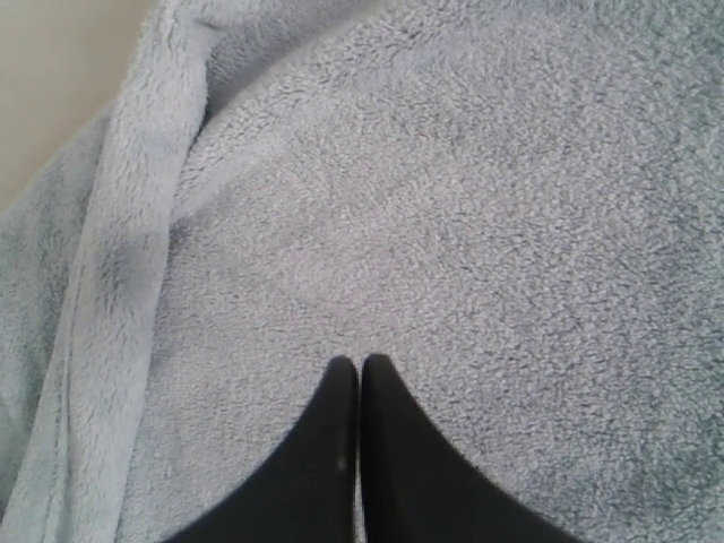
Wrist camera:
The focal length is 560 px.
1. How far does the spot at <574, 267> lie from the point of view of this shot? Answer in cm.
15.7
2. Measure the spot at <670, 253> to the spot at <574, 267>, straight line. Answer in cm.
2.4
3. What's the 3D distance the spot at <269, 411> to the spot at <195, 438>? Answer in cm.
3.9
4. I want to know how far the spot at <629, 141> is from the camera. Answer in cm.
15.0
5. Quick sanity check: the spot at <670, 253> more than 9cm out from the camera? (yes/no)
yes
